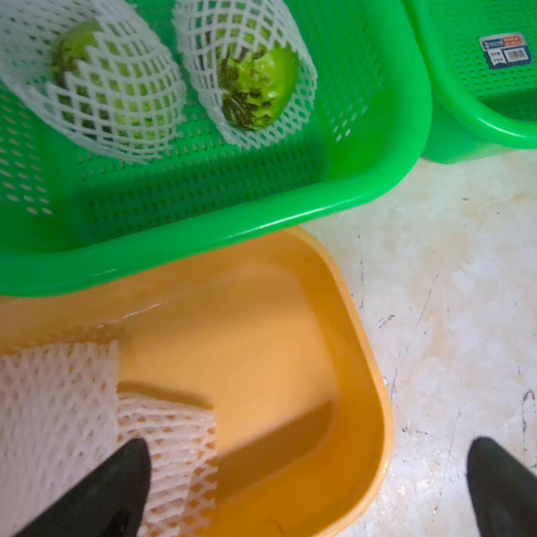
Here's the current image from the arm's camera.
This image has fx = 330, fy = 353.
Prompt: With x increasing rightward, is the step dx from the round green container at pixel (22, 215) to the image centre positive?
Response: Yes

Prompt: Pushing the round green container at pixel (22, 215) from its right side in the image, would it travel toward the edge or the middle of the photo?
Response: The edge

